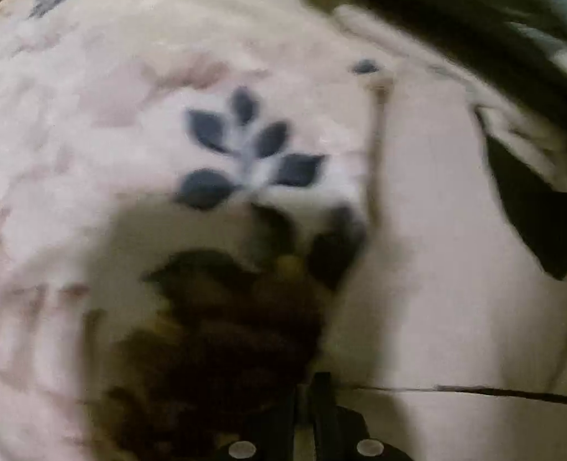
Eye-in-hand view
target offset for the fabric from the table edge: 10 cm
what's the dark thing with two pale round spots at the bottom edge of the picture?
probably the gripper's fingers

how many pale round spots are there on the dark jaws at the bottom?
two

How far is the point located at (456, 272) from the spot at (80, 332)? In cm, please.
18.0

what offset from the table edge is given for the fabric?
the fabric's target offset from the table edge is 10 cm.

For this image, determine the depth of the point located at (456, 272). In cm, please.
16.2

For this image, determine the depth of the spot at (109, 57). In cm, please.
14.3

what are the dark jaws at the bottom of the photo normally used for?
gripping and picking things up

